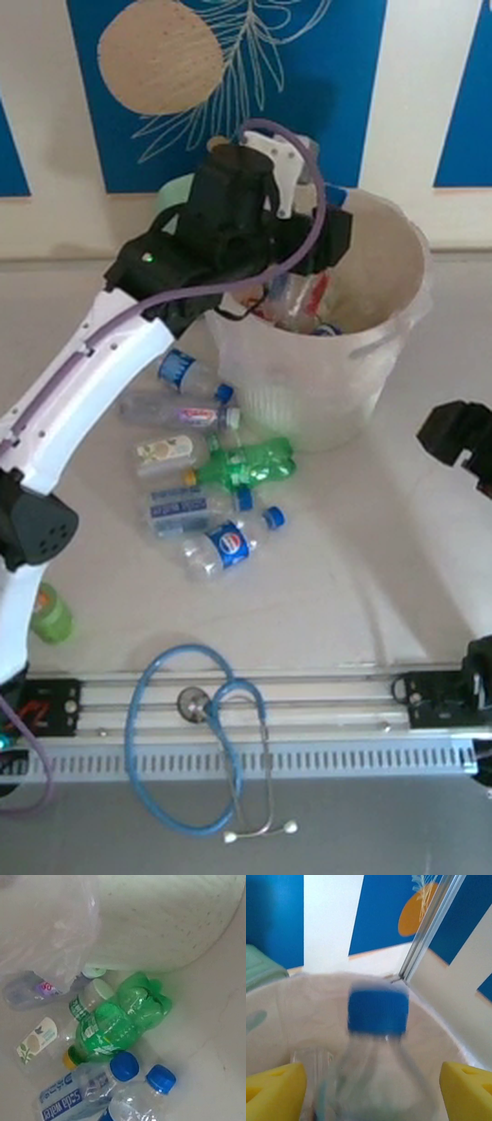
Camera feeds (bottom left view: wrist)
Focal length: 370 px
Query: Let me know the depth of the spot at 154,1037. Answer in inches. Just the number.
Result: 17.2
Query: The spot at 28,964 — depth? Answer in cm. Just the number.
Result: 23.0
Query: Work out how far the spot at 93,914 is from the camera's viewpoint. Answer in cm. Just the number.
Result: 20.9
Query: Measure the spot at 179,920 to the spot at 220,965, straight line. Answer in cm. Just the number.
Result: 9.0
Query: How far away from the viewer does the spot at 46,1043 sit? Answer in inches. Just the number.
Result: 18.8
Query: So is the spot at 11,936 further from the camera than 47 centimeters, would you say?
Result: No
